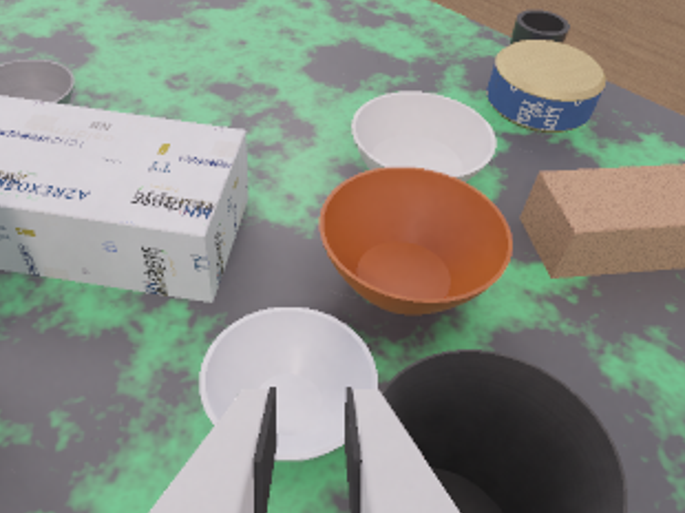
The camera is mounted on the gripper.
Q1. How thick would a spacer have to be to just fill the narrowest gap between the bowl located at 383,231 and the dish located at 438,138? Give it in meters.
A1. 0.010 meters

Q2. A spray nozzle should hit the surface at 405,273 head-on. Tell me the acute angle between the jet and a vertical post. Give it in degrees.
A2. 0°

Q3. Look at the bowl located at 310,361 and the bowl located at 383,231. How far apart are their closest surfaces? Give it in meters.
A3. 0.019 meters

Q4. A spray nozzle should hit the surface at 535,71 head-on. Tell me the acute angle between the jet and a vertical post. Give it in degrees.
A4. 0°

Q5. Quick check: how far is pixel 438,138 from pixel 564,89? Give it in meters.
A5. 0.100 meters

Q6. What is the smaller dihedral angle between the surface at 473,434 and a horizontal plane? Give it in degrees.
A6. 88°

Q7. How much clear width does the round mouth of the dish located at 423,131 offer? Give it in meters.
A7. 0.092 meters

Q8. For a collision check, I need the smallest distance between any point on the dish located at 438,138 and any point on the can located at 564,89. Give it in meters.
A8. 0.051 meters

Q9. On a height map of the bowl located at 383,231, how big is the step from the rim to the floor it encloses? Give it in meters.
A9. 0.039 meters

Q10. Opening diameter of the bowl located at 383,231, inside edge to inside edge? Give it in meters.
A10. 0.101 meters

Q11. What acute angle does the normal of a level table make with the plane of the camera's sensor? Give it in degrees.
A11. 46°

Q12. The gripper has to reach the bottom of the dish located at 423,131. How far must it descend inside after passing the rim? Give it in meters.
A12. 0.026 meters

